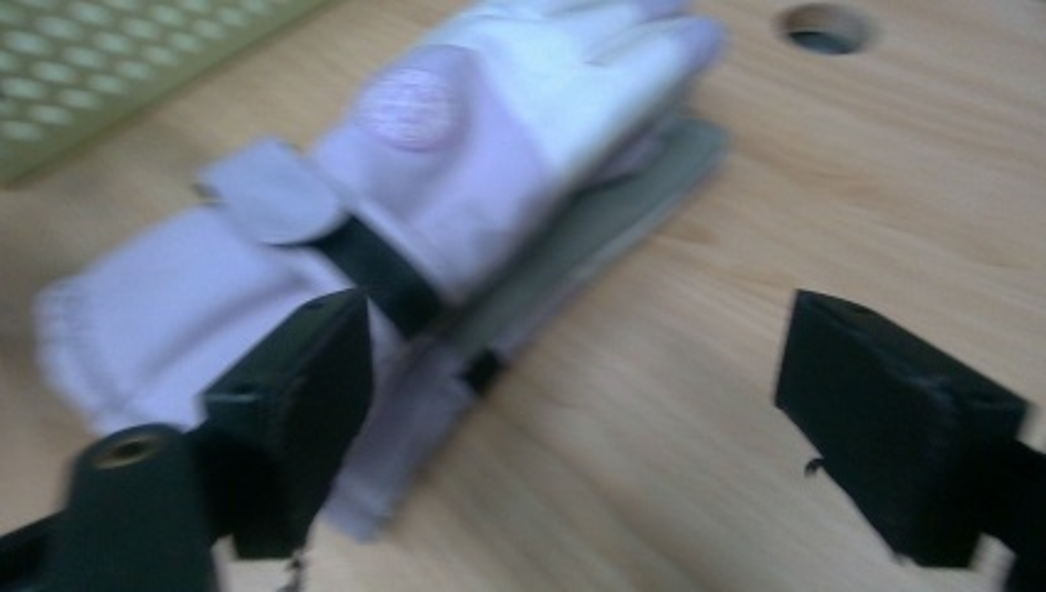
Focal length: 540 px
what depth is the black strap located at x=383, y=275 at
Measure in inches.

approx. 5.2 inches

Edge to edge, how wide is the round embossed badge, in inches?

approx. 1.1 inches

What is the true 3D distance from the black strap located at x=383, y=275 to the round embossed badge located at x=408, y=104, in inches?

approx. 2.3 inches

